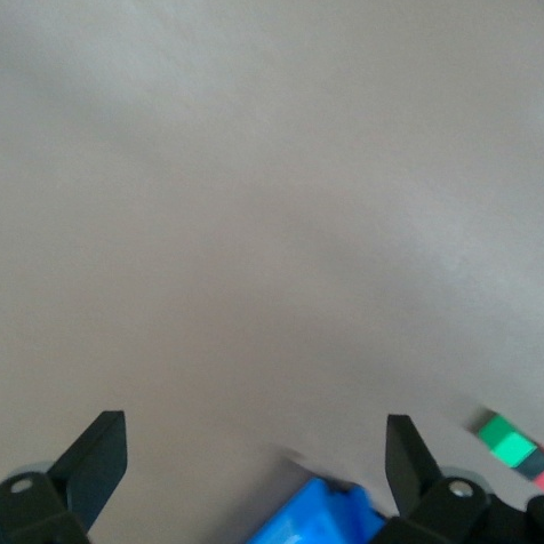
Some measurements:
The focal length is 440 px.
1. is the gripper right of the bin at [321, 516]
Answer in JSON.
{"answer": false}
2. What is the forward (approach-axis) distance from the jaw tips to the bin at [321, 516] (m)? Answer in JSON.
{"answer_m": 0.280}
3. How far vertically does the bin at [321, 516] sit from the gripper's forward line, in the gripper's own frame (m)? Answer in JSON. Use signs: + is down.
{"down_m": 0.217}
